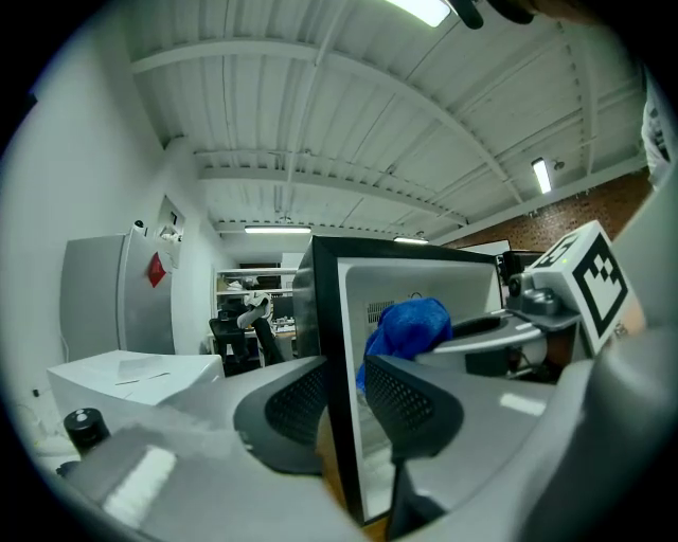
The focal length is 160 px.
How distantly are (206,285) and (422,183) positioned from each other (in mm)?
4188

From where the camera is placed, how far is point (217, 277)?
2.75m

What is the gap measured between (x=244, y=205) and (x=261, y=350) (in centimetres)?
252.4

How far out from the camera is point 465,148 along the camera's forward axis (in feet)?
4.93

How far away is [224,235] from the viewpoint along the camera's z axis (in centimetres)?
327.4

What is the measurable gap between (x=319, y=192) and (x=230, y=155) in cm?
143.5

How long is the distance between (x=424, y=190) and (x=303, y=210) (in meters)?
2.31

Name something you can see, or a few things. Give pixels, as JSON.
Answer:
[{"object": "red sign", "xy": [157, 269]}]

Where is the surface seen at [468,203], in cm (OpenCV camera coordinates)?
(273.0, -158.3, 284.4)

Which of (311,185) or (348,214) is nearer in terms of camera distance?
(311,185)

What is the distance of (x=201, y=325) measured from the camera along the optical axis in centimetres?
200.6

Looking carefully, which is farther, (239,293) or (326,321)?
(239,293)

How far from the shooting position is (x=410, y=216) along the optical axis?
3360 mm

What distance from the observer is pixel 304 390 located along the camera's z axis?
0.08m

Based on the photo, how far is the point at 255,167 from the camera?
1756 millimetres

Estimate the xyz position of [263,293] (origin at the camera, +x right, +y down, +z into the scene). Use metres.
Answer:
(-0.806, 0.185, 1.465)

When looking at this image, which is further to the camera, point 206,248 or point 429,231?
point 429,231

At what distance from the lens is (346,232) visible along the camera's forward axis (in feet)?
12.89
